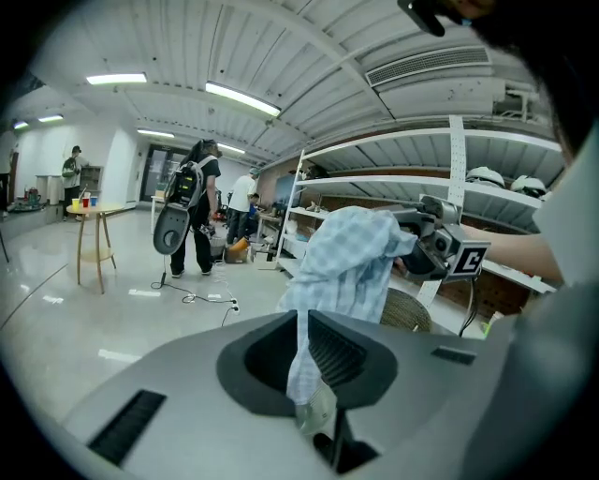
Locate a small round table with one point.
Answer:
(94, 211)

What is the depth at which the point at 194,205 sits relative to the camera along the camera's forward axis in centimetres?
113.8

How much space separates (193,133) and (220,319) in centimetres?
498.9

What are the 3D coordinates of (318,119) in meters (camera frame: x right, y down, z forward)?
(0.391, -2.423, 2.290)

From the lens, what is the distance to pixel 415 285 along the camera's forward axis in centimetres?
117.2

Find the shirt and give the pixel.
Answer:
(304, 357)

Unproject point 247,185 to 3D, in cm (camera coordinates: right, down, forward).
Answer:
(-100.2, -108.8, 255.4)

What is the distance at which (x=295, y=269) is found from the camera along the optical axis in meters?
2.04

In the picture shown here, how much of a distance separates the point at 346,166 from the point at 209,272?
8.018ft

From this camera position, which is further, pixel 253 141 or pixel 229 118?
pixel 253 141

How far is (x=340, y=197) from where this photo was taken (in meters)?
2.19

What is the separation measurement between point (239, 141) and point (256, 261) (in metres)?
4.12

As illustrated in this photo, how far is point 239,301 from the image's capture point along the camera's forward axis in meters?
1.31

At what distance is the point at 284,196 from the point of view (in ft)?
9.38

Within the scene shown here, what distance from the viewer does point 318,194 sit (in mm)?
2586

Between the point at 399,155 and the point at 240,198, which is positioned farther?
the point at 240,198

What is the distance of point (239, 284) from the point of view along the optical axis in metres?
1.61

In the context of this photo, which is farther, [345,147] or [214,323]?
[345,147]

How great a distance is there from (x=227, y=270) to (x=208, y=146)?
5.164ft
